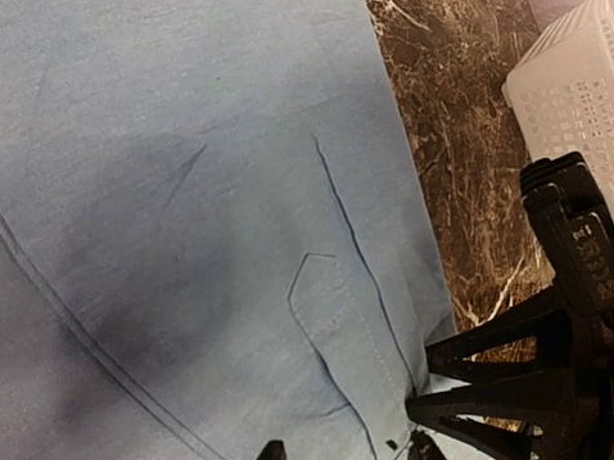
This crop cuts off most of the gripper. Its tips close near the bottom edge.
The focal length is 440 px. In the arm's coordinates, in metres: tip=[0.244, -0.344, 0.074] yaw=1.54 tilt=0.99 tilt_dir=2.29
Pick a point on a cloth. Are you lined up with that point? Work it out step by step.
Cloth: at (192, 271)
Where the gripper would land if lowered vertically: (219, 414)
Gap right in the image ≈ -0.009 m
Gap up in the image ≈ 0.046 m
Image right, in the arm's axes = (cos(yaw), sin(yaw)) = (cos(1.54), sin(1.54)) = (0.031, 1.000)
Image up, in the arm's axes = (-sin(yaw), cos(yaw)) = (-1.000, 0.031)
Move = gap right × image right + gap up × image up = -0.009 × (0.031, 1.000) + 0.046 × (-1.000, 0.031) = (-0.046, -0.008) m
Goal = tip + move = (0.244, -0.344) + (-0.046, -0.008) = (0.198, -0.352) m
Distance to move = √((-0.046)² + (-0.008)²) = 0.047 m
Lined up (within 0.02 m)? 0.047 ≥ 0.02, so no
